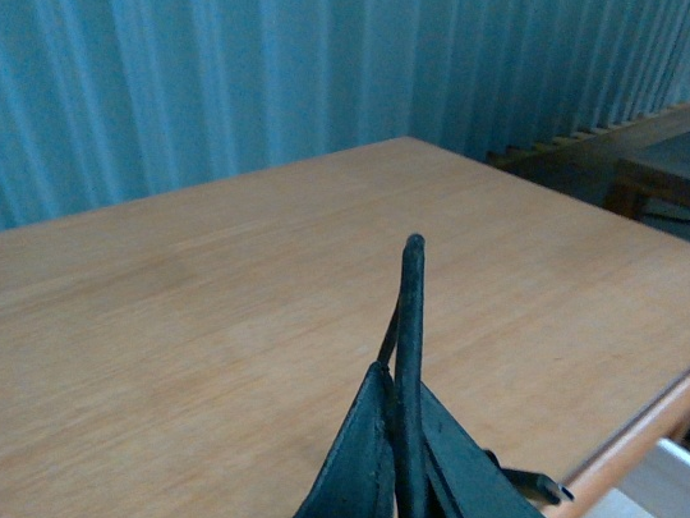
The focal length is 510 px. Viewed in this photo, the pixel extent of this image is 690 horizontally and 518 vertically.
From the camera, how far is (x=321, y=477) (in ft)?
0.231

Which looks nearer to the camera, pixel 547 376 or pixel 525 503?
pixel 525 503

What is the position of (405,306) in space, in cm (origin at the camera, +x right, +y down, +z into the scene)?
(1.1, 0.9, 9.1)

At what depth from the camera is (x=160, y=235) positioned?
424 mm

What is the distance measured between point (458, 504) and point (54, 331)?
311 mm

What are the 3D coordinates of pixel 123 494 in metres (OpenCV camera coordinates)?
(-0.093, 0.099, 0.206)

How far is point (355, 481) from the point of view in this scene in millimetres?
68

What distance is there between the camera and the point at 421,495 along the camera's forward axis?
0.222 ft

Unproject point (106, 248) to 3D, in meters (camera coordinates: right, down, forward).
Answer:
(-0.191, -0.008, 0.404)

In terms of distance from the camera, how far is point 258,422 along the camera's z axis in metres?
0.241

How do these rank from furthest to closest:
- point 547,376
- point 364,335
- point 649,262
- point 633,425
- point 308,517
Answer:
point 649,262, point 364,335, point 547,376, point 633,425, point 308,517

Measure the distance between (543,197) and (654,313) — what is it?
184mm

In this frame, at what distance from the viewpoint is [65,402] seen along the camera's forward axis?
254 mm

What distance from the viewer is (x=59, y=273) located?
1.216ft

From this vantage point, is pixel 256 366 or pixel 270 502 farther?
pixel 256 366

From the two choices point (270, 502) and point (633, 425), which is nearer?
point (270, 502)

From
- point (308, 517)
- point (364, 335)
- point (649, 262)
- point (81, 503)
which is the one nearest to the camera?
point (308, 517)

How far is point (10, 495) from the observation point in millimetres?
206

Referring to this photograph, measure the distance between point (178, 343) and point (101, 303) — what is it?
0.078 meters

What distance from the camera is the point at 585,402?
0.833 ft

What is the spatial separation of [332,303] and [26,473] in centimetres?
18.8

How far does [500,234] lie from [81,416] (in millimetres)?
323

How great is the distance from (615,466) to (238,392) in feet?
0.593
